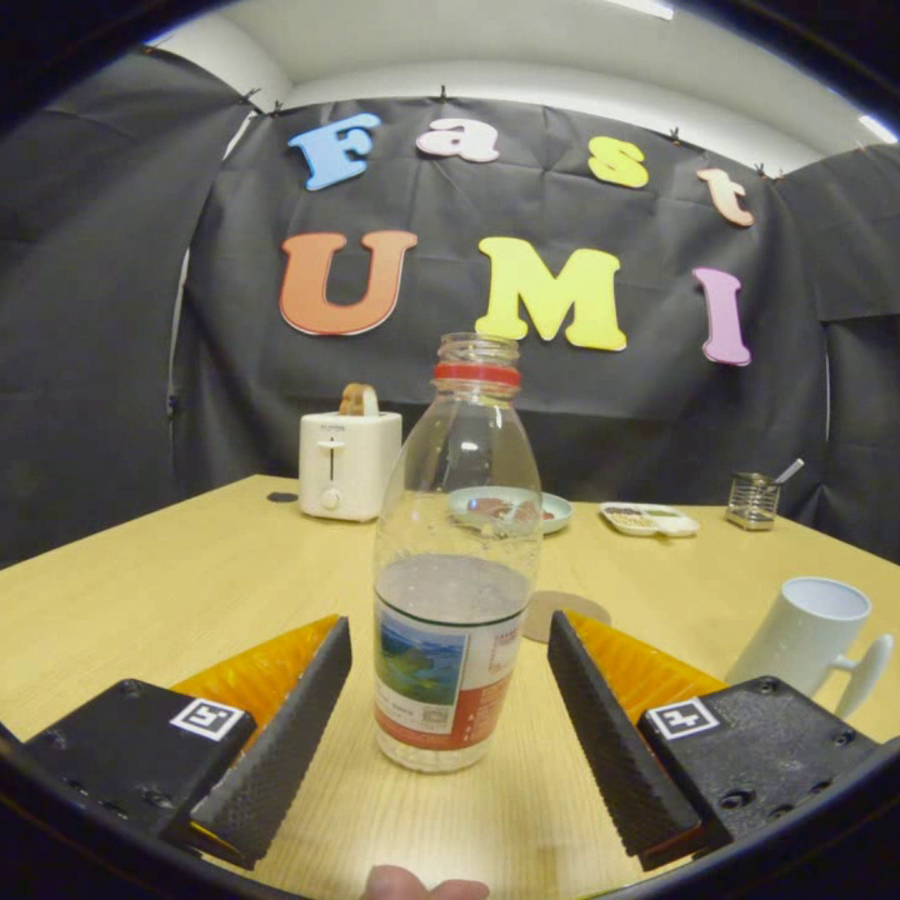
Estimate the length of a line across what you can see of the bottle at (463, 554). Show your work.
Physical size ≈ 5.9 cm
Edges: (375, 542), (538, 565)
Size in pixels = √((538 − 375)² + (565 − 542)²) = 165 px
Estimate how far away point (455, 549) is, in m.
0.131
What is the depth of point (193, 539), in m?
0.419
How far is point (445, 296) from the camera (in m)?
0.806
